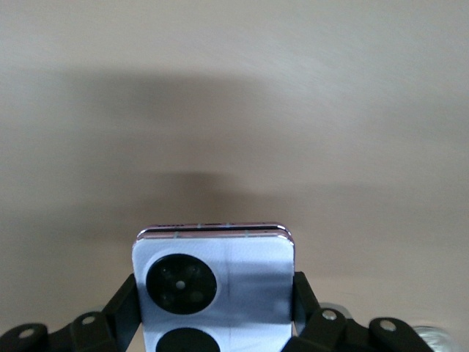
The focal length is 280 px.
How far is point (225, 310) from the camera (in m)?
0.133
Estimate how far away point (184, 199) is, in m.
0.243
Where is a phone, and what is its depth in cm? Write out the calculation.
Position in the image: (215, 290)
Edge pixels: (138, 287), (292, 287)
Apparent span = 292 - 138 = 154 px
Real span ~ 7.2 cm
Depth = focal length * real span / apparent span = 280 * 7.2 / 154 = 13.1 cm
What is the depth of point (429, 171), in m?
0.234
